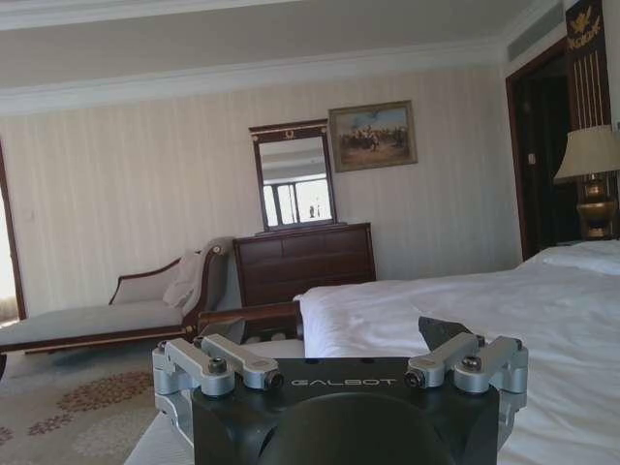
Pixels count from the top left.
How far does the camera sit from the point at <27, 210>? 3.57m.
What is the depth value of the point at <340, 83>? 3.66m.
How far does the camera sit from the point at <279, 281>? 3.19m.
